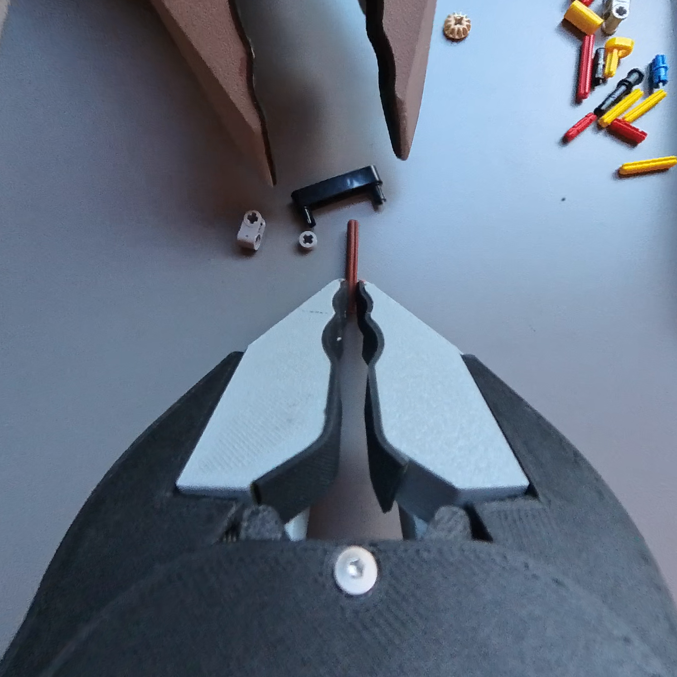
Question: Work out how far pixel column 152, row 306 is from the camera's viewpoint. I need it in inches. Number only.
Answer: 6.2

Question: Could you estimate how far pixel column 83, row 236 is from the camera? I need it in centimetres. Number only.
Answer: 16.4

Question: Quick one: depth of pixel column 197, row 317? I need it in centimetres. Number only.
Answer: 15.7

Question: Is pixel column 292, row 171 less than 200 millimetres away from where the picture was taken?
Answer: Yes

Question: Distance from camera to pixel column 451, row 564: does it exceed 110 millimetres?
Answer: No

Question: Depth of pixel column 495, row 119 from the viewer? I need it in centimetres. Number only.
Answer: 15.8

